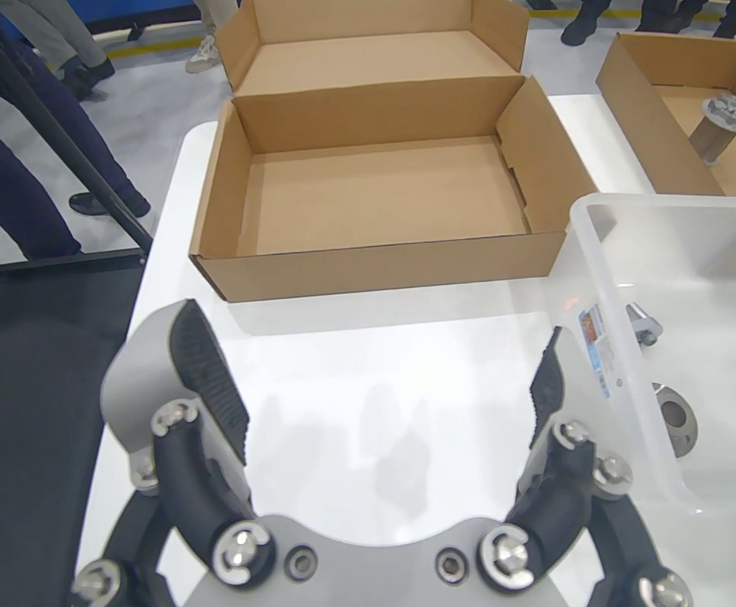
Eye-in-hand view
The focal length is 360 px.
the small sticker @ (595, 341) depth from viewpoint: 9.1 in.
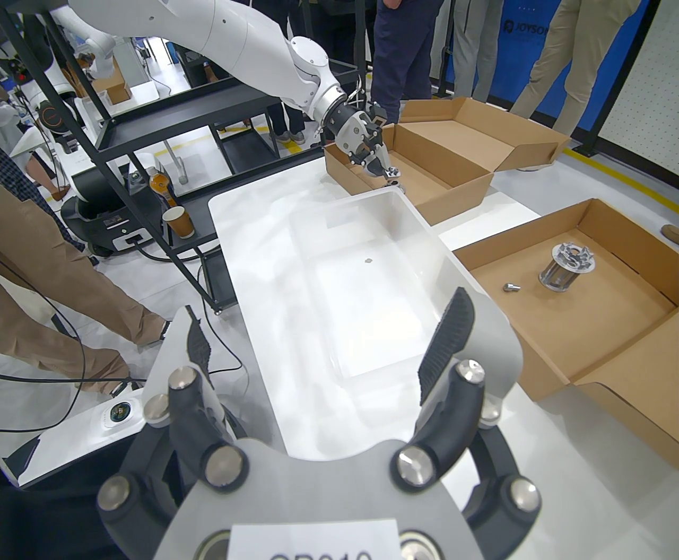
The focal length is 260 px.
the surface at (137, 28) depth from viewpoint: 11.7 in.
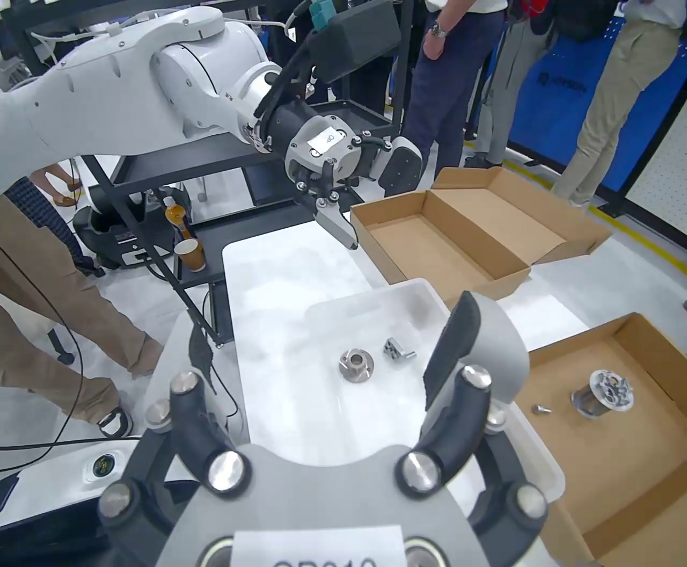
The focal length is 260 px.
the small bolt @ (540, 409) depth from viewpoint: 13.8 in.
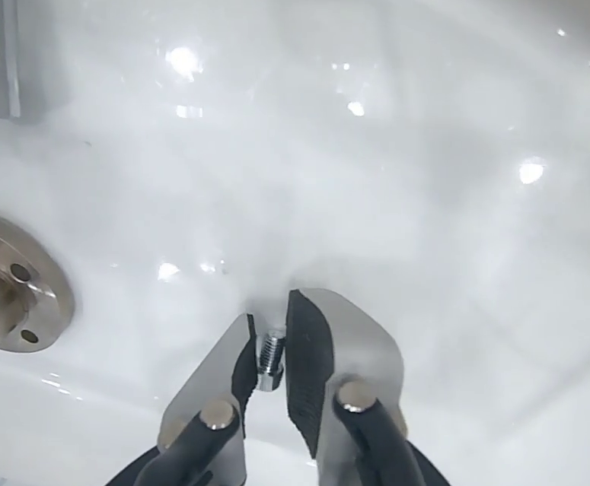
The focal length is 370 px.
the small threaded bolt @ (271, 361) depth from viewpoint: 4.8 in.
